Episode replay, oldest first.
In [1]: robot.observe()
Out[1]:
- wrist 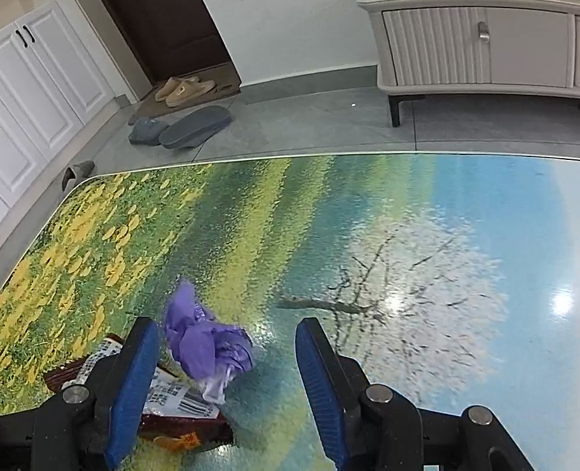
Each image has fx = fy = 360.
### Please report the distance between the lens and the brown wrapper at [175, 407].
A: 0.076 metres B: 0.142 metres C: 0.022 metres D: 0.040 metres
B: 0.142 metres

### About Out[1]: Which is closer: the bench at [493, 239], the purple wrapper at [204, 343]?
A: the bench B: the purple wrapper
B: the purple wrapper

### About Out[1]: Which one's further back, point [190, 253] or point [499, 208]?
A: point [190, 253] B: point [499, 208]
A: point [190, 253]

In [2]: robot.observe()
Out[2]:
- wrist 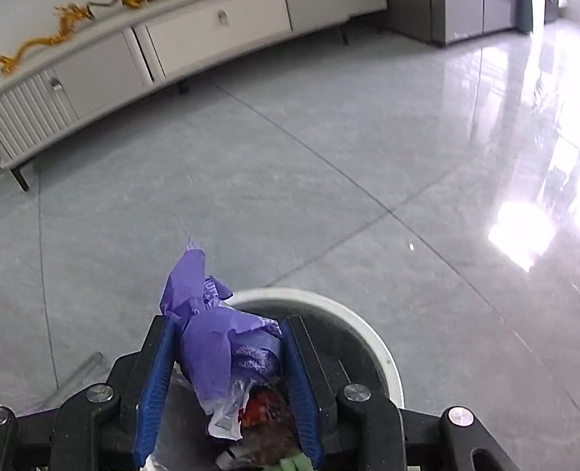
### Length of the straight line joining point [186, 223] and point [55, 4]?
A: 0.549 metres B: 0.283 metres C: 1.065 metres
C: 1.065 metres

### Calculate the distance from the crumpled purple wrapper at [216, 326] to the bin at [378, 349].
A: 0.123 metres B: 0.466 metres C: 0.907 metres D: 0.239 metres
D: 0.239 metres

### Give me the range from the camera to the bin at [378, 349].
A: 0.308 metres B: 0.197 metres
A: 0.308 metres

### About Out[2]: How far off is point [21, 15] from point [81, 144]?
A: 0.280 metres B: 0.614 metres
B: 0.614 metres

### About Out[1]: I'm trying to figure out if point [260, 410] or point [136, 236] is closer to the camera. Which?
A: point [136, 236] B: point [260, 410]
B: point [260, 410]

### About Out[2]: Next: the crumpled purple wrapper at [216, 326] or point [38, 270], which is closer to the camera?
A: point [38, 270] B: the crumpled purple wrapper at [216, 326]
B: the crumpled purple wrapper at [216, 326]

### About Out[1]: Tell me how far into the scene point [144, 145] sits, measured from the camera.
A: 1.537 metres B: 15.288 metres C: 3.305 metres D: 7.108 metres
A: 1.537 metres

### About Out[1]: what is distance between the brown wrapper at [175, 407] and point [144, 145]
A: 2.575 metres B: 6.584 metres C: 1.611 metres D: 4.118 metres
C: 1.611 metres

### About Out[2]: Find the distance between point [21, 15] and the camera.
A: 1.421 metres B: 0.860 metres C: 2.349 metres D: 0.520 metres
B: 0.860 metres

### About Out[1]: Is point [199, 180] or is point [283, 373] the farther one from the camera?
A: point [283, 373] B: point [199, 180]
B: point [199, 180]

